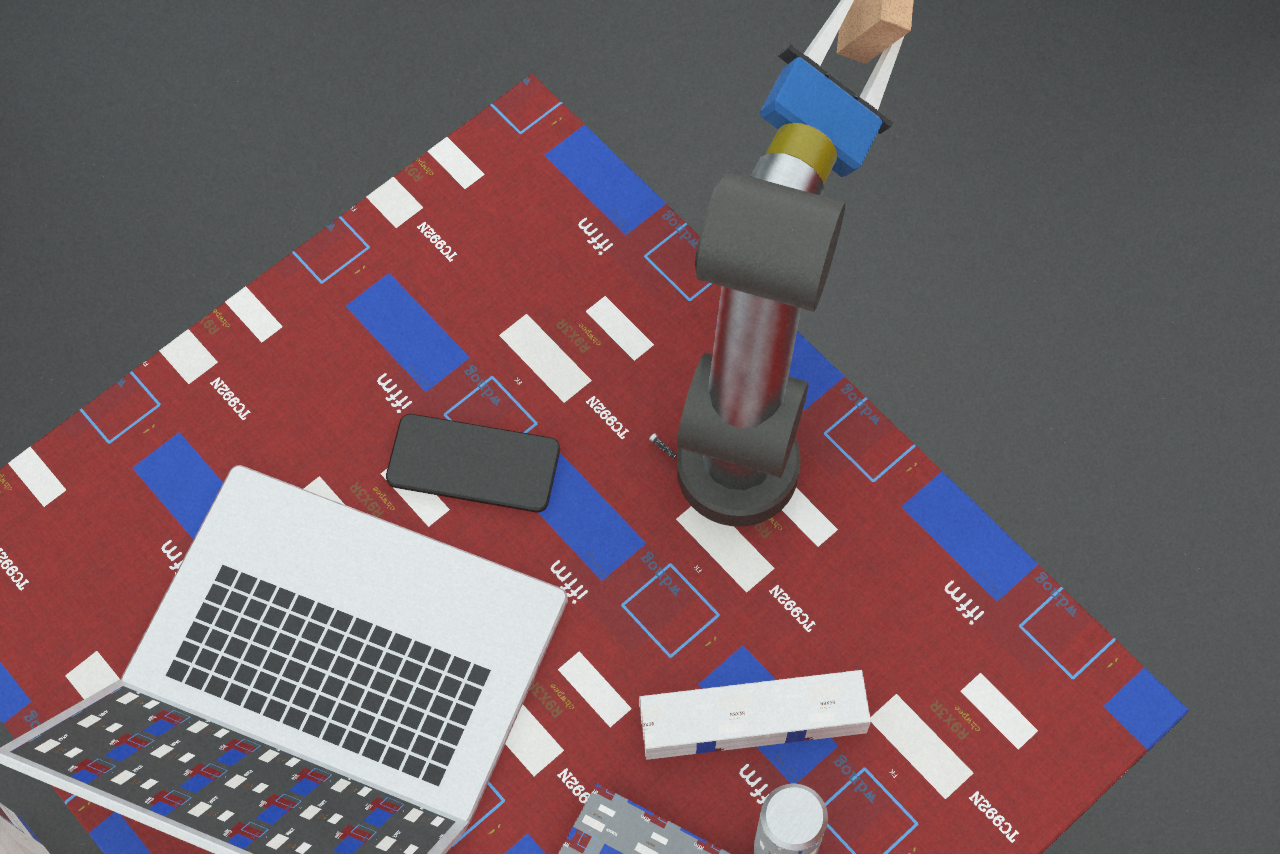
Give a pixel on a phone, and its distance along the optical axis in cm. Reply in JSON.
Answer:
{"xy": [473, 462], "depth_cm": 180.9}

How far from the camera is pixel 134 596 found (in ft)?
5.804

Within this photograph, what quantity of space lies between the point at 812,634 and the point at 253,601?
498mm

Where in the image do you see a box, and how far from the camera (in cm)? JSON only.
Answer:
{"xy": [754, 714], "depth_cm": 168.1}

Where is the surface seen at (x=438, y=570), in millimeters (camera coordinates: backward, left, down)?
(-1764, 180, 128)

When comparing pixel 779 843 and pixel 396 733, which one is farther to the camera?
pixel 396 733

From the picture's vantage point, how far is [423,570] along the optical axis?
5.787 feet

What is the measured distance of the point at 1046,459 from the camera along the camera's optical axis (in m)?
2.663

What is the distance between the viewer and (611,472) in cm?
181.3

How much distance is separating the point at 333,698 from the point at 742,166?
53.26 inches

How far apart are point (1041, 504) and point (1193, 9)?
0.846 metres

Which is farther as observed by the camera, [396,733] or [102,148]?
[102,148]

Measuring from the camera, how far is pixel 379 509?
1800 millimetres

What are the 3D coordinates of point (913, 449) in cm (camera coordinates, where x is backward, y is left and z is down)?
(-181.9, -25.3, 2.1)

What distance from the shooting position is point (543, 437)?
181.8 cm

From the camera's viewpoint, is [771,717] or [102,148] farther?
[102,148]

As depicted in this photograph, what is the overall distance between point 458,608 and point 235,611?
19.8 centimetres

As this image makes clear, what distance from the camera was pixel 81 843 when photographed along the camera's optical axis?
2.467m

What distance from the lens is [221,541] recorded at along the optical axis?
1.777 m
